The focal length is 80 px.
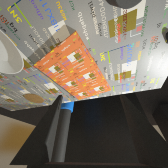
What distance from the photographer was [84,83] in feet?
0.97

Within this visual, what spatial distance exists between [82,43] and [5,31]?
190mm

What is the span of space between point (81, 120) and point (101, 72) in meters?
0.58

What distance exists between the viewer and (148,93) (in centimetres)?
170.9

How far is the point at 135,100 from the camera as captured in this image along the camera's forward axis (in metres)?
0.64

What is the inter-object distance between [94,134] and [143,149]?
0.60m

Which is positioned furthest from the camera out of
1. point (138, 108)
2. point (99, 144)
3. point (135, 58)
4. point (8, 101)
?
point (138, 108)

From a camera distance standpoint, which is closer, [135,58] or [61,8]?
[61,8]

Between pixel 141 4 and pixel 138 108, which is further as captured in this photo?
pixel 138 108

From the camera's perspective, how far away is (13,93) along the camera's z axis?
0.40m

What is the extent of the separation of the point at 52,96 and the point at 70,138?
450 mm

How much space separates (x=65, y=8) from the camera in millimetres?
151

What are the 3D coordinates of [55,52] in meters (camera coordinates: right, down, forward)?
(-0.076, -0.085, 0.206)

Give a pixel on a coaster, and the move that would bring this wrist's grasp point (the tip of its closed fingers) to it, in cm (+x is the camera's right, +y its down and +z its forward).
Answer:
[34,98], offset (-28.4, 5.6, 27.5)

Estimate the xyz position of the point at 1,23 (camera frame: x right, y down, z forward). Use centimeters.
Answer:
(-19.0, -13.8, 17.4)

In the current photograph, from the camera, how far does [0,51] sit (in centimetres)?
22.2

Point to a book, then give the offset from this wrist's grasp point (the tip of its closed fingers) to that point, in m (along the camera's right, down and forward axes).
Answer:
(74, 68), offset (-0.045, -0.070, 0.104)

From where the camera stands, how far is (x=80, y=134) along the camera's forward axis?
62.9cm

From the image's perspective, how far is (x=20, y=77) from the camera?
0.30 m
